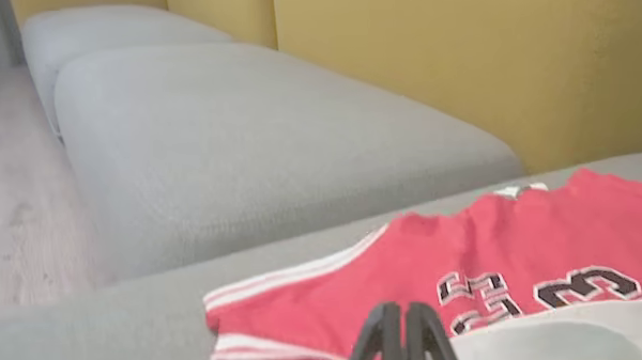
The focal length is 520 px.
What's the range from the camera to the garment @ column 574, row 237?
A. 25.4 cm
B. 10.3 cm
C. 16.1 cm
D. 39.9 cm
D
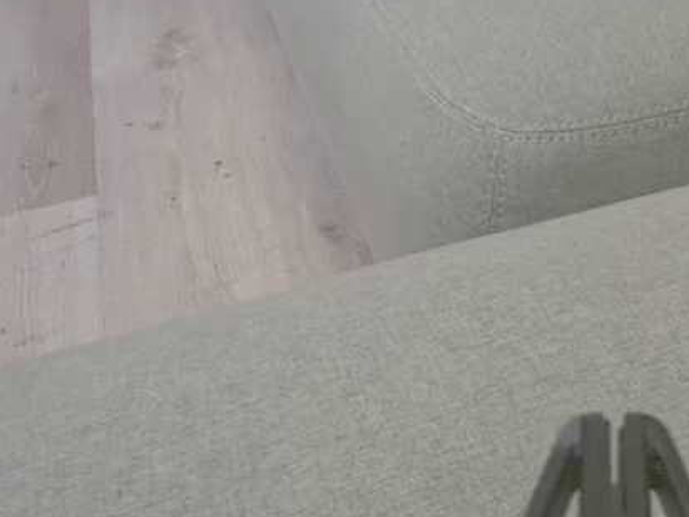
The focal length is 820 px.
What's the range from the camera to the surface at column 355, row 158?
A. 107.1 cm
B. 39.7 cm
C. 65.2 cm
C
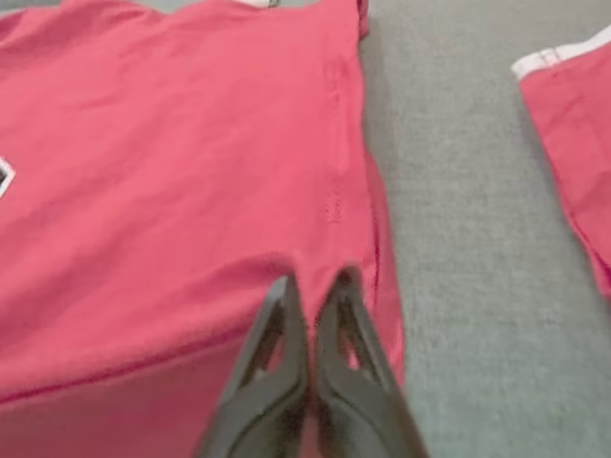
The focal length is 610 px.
What's the range from the camera to the surface at column 101, row 16?
A. 30.8 cm
B. 21.9 cm
A
